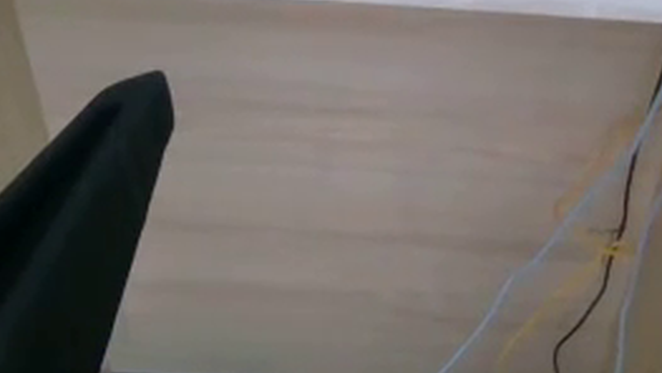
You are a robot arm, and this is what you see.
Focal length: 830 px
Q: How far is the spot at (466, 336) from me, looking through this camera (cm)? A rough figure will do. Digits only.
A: 118
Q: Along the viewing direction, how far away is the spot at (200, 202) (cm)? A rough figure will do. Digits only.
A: 105
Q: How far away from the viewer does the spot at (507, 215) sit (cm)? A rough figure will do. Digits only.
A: 101
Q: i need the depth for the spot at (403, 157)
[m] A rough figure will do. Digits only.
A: 0.97
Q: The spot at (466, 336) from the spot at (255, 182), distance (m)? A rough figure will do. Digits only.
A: 0.39
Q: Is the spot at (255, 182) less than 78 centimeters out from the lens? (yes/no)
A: no
